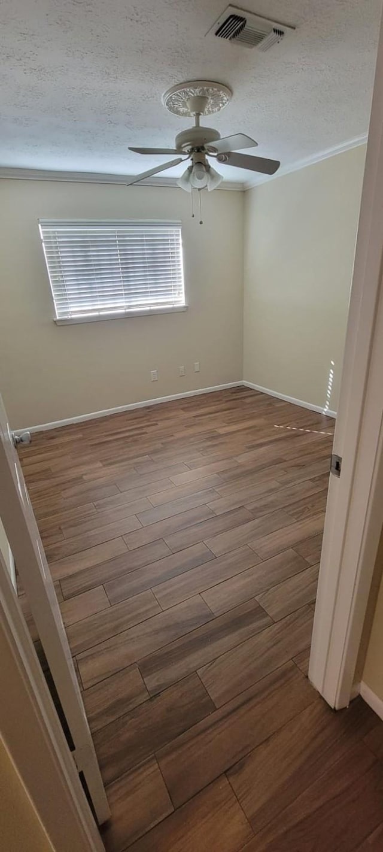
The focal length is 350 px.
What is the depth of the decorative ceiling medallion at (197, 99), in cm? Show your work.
Opposite edges: (162, 100), (232, 94)
True size ~ 40.1 cm
Size in pixels = sqrt((232 - 162)**2 + (100 - 94)**2) = 70 px
Depth = focal length * true size / size in pixels = 350 * 40.1 / 70 = 200.5 cm
